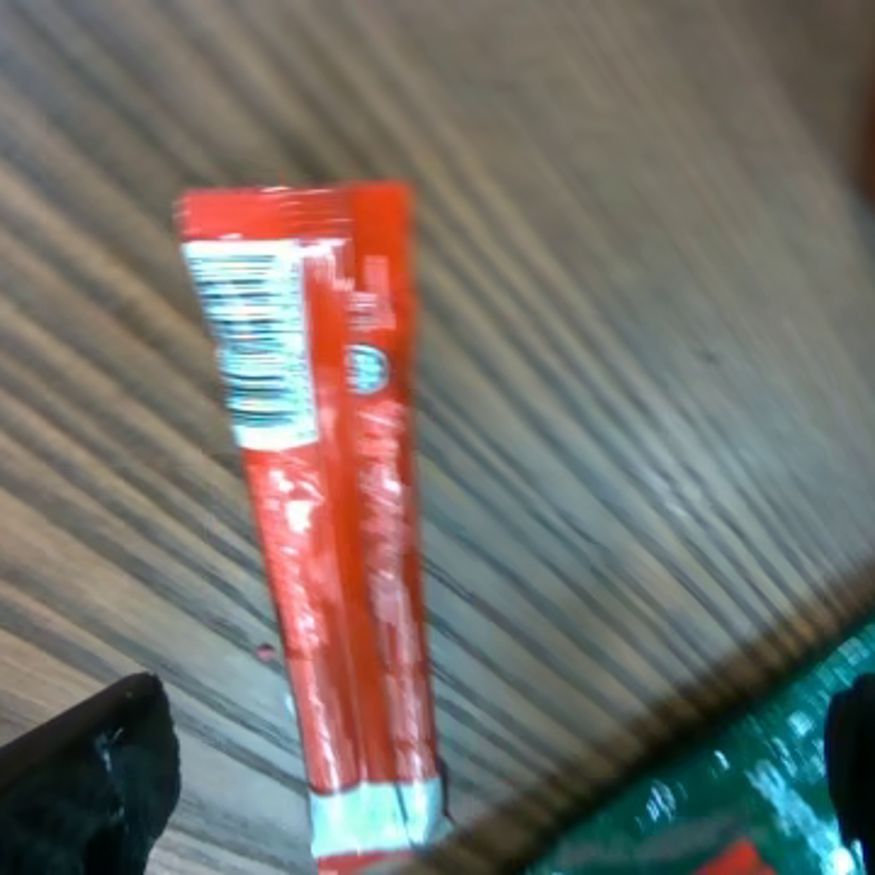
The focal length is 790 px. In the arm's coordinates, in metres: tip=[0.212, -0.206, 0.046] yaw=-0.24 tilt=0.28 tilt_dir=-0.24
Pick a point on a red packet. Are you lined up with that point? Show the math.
Red packet: pixel (295, 251)
Going straight down, the gripper lands at: (422, 489)
Gap right in the picture ≈ -0.017 m
Gap up in the picture ≈ 0.045 m
Picture right, in the arm's axes = (cos(yaw), sin(yaw)) = (cos(-0.24), sin(-0.24)) = (0.971, -0.238)
Picture up, in the arm's axes = (-sin(yaw), cos(yaw)) = (0.238, 0.971)
Move = gap right × picture right + gap up × picture up = -0.017 × (0.971, -0.238) + 0.045 × (0.238, 0.971) = (-0.006, 0.048) m
Target = tip + move = (0.212, -0.206) + (-0.006, 0.048) = (0.206, -0.158) m
Length of the move = √((-0.006)² + 0.048²) = 0.048 m
Lined up (within 0.02 m)? 0.048 ≥ 0.02, so no
